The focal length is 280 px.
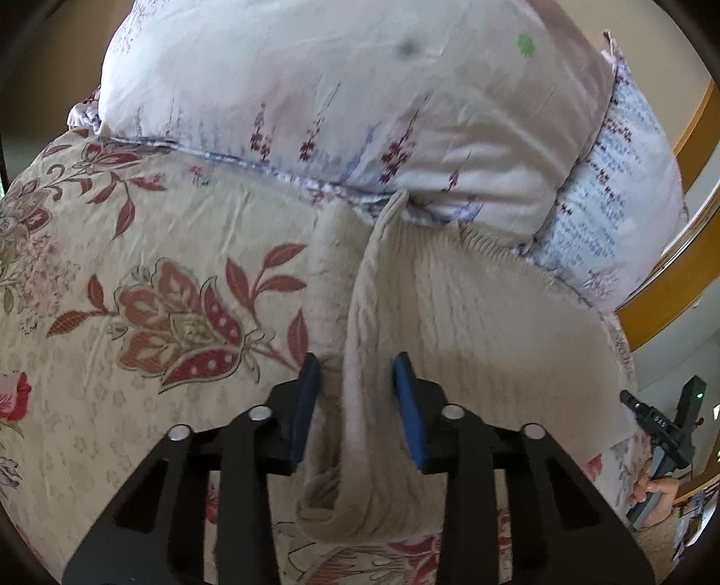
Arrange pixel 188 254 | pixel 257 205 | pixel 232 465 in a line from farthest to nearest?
1. pixel 257 205
2. pixel 188 254
3. pixel 232 465

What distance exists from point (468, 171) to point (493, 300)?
0.12m

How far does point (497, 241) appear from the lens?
10.55 inches

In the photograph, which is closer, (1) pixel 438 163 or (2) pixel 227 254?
(2) pixel 227 254

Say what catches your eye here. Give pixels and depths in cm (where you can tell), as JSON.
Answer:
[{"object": "cream cable-knit sweater", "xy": [472, 341]}, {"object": "floral bedspread", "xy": [135, 270], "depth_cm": 12.1}, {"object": "pink floral pillow", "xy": [337, 99], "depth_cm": 15.0}]

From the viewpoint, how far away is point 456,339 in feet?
0.60

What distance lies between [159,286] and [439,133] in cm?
21.2

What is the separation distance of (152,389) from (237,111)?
179 millimetres

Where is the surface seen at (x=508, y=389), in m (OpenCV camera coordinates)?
(0.113, 0.071, 0.177)

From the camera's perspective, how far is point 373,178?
207mm

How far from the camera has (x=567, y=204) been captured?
0.28 metres

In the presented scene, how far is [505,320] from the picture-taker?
224 millimetres

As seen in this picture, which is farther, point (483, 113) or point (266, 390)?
point (483, 113)

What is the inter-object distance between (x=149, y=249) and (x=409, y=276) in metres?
0.18

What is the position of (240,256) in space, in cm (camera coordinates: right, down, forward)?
(-7.3, -2.3, 16.0)

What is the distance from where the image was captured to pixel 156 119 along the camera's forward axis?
0.465 ft

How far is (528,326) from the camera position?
0.24m

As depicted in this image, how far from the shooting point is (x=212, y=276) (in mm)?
143
